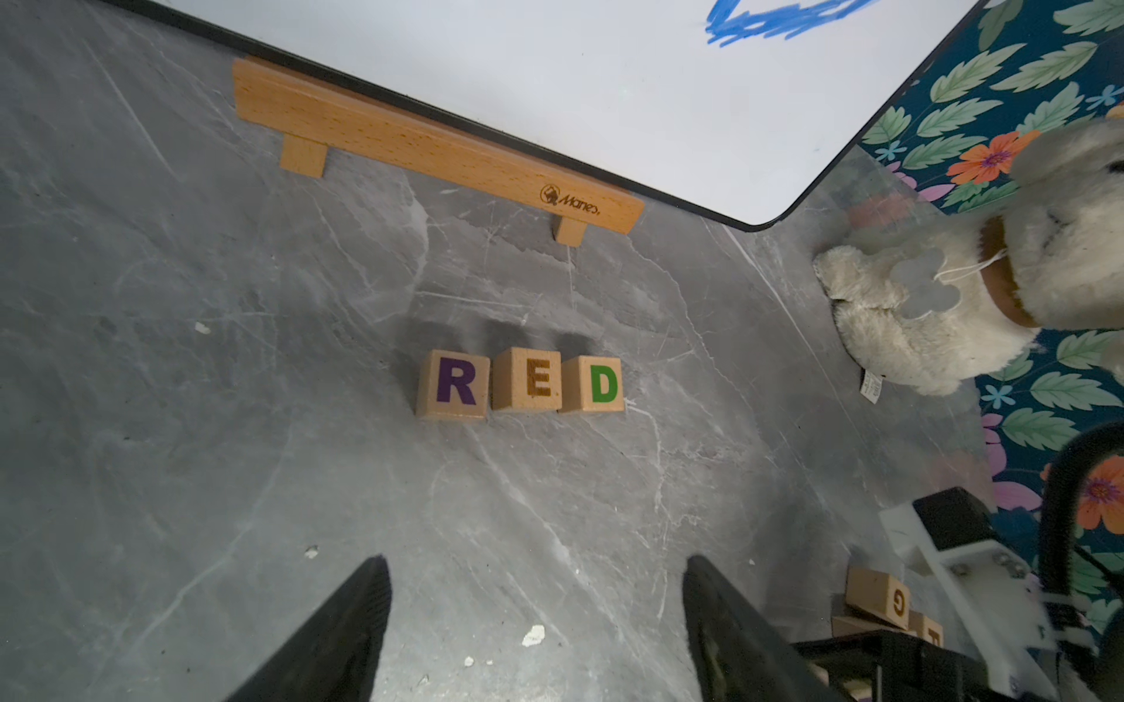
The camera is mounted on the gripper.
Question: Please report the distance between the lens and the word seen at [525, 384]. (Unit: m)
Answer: 0.203 meters.

